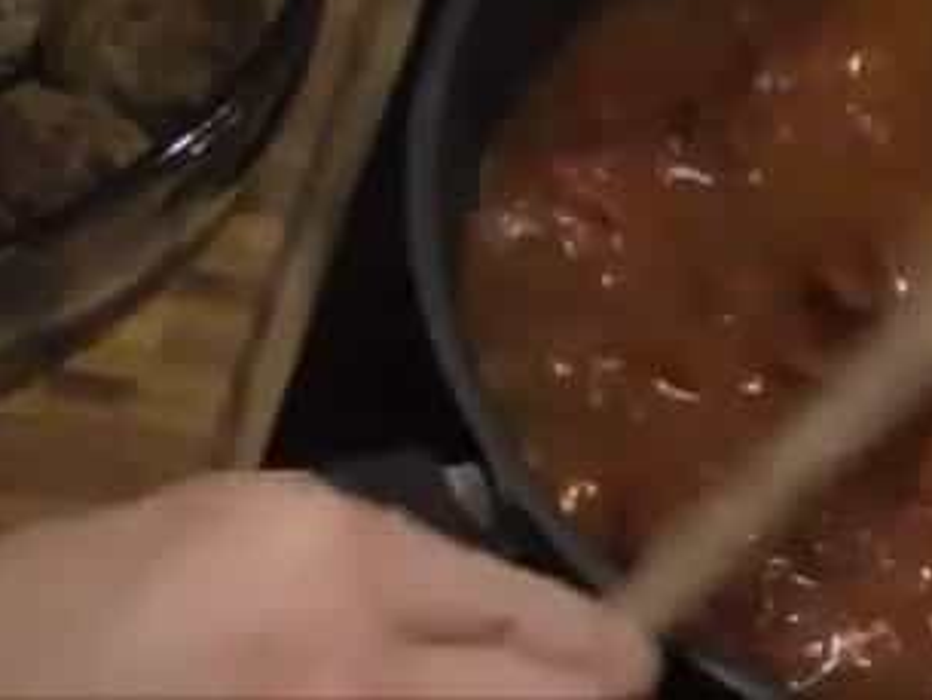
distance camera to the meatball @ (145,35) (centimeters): 98
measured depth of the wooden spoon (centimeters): 90
